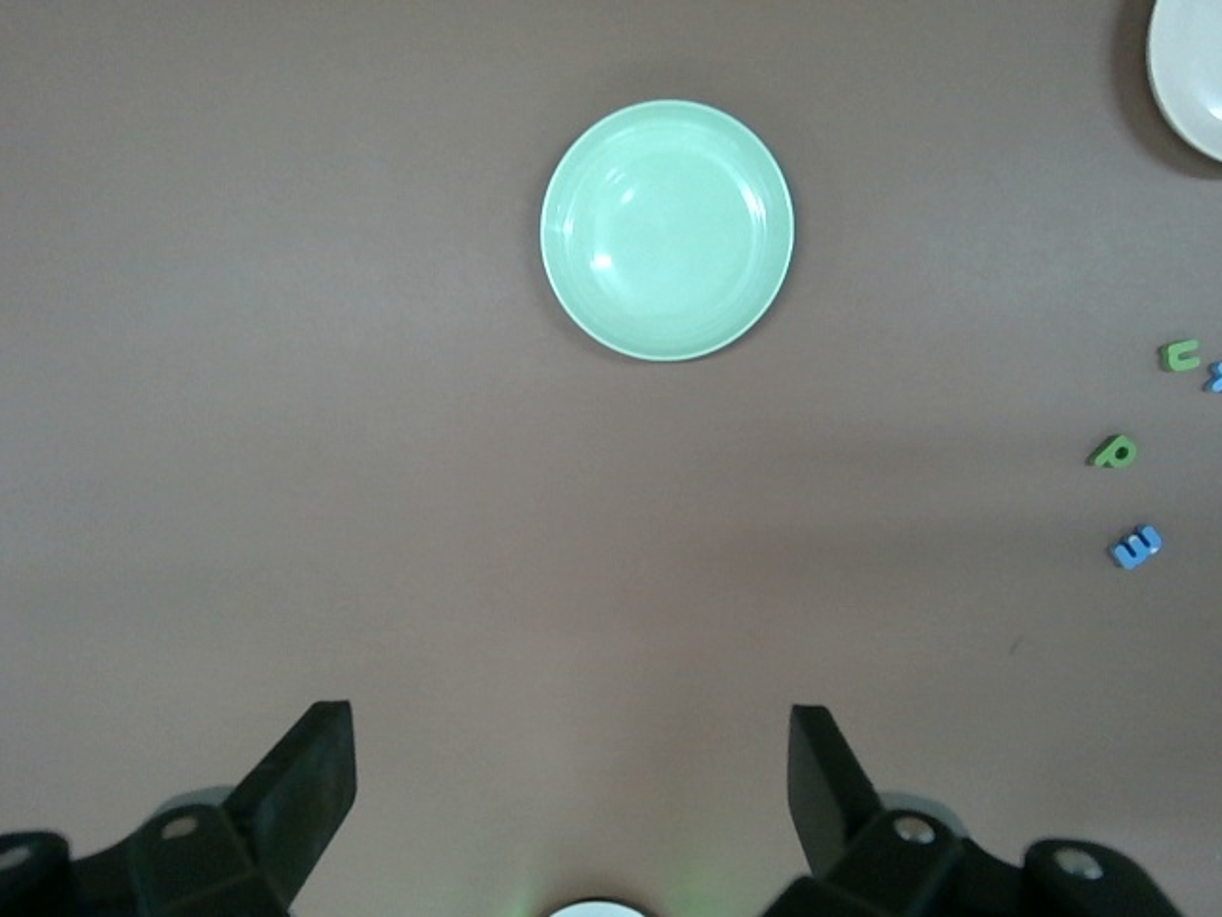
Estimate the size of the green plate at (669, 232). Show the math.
Actual size ~ 20.3 cm
Edges: (666, 100), (666, 362)
Size in the image = 362 - 100 = 262 px
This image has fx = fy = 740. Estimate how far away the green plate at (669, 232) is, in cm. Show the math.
Distance = focal length * actual size / size in the image = 740 * 20.3 / 262 = 57.3 cm
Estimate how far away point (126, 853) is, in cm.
10.1
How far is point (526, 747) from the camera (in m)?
0.684
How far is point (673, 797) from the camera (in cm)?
68.7
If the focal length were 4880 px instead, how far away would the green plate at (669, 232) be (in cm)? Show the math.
Distance = focal length * actual size / size in the image = 4880 * 20.3 / 262 = 378.1 cm
